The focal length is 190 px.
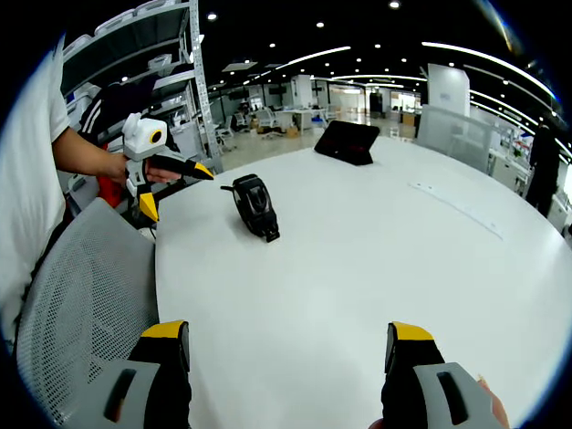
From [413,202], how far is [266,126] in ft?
15.402

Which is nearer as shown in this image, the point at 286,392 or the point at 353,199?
the point at 286,392

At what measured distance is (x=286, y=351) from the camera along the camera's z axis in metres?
0.145

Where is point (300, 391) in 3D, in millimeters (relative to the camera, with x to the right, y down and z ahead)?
(12, 147, 111)

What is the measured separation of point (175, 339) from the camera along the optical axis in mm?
78

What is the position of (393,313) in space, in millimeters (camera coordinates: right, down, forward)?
(112, 101, 159)

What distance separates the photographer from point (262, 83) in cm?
495.1

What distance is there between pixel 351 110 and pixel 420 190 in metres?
5.766

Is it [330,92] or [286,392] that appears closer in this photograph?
[286,392]

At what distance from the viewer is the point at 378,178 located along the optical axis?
41.1 centimetres

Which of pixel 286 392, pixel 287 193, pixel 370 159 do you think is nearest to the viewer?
pixel 286 392

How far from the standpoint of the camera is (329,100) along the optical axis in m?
4.977

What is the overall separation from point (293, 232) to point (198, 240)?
160 mm

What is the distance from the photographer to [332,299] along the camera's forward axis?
187 millimetres

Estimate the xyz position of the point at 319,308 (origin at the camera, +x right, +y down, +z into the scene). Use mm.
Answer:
(35, 97, 181)

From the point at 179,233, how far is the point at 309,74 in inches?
248.80

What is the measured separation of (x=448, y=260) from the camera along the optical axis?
7.66 inches

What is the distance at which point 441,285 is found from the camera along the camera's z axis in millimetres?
169

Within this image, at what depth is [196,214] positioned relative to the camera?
384 mm

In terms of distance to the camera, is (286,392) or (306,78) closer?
(286,392)

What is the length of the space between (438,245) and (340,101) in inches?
237.38

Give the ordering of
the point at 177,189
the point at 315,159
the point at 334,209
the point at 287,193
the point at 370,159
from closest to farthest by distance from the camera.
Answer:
the point at 334,209
the point at 287,193
the point at 370,159
the point at 315,159
the point at 177,189

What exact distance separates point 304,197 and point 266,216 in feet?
0.375
